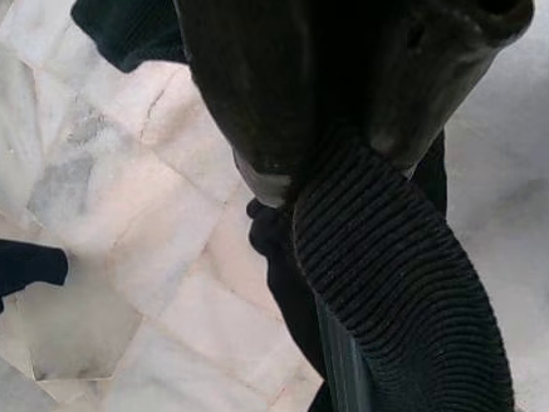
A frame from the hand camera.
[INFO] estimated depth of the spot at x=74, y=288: 39.1 in.
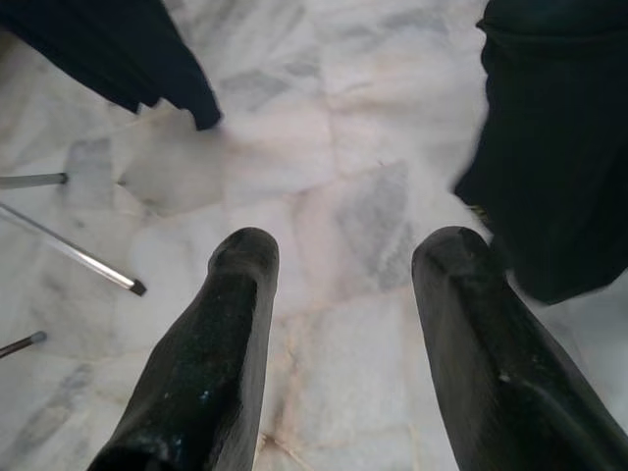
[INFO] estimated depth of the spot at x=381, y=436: 27.2 in.
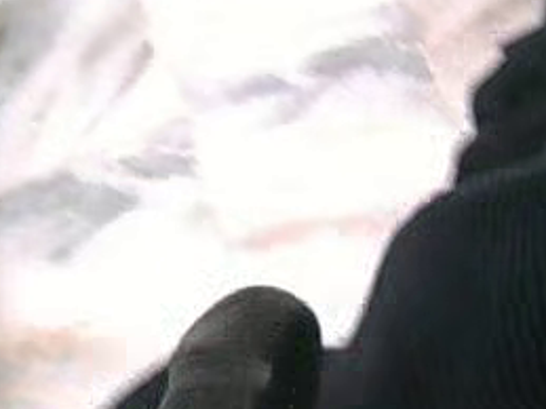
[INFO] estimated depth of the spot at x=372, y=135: 37.5 in.
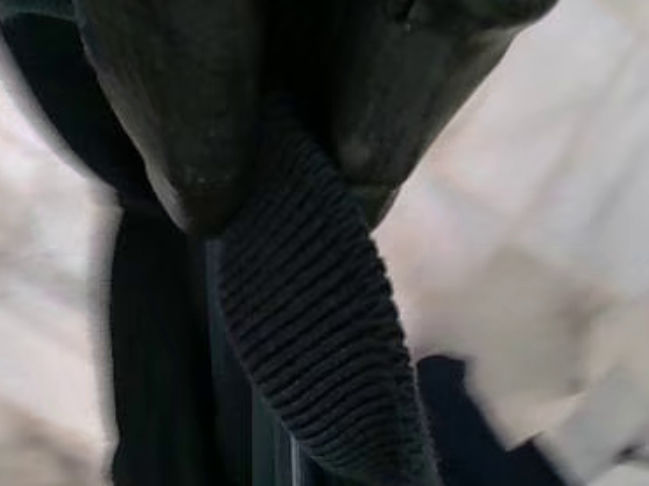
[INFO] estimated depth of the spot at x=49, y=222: 30.5 in.
